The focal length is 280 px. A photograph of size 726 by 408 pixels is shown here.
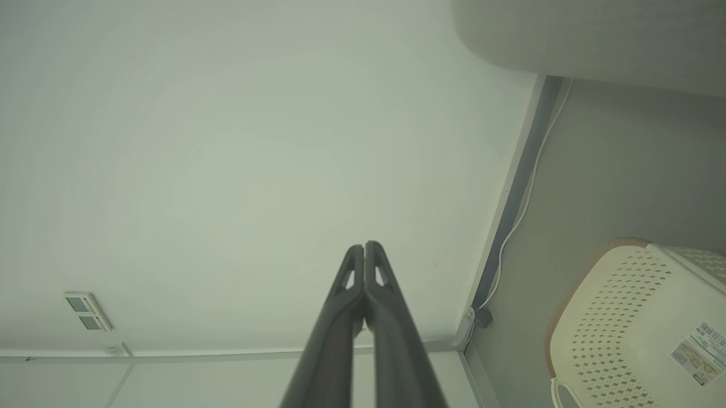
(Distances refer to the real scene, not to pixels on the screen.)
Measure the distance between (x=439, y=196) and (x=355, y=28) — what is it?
448 millimetres

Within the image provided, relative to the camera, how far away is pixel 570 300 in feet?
1.447

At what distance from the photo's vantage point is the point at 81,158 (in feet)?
2.098

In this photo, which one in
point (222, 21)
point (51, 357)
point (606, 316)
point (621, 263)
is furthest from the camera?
point (51, 357)

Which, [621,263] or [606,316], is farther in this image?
[606,316]

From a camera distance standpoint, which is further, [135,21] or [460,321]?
[460,321]

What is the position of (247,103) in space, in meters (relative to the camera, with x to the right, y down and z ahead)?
(-0.248, -0.265, 0.613)

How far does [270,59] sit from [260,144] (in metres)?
0.183

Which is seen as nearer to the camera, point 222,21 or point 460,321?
point 222,21

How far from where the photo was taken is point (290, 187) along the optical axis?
2.369 ft

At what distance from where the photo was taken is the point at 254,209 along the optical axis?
74.6 cm

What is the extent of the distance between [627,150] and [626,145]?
0.010 metres

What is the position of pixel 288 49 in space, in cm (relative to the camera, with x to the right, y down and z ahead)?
(-14.6, -35.7, 56.8)

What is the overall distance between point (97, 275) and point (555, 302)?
49.78 inches

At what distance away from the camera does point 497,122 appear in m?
0.687

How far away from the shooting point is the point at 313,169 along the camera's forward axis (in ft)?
2.313

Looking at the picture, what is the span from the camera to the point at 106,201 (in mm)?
698

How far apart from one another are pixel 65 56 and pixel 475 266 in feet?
3.791

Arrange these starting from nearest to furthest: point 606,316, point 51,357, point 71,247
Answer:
point 606,316, point 71,247, point 51,357

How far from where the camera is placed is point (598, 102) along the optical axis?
54.3cm

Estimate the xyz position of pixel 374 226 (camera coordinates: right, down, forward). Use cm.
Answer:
(3.8, 0.5, 80.6)

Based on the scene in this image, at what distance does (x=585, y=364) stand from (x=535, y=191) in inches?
17.07

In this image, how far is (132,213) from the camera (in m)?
0.720
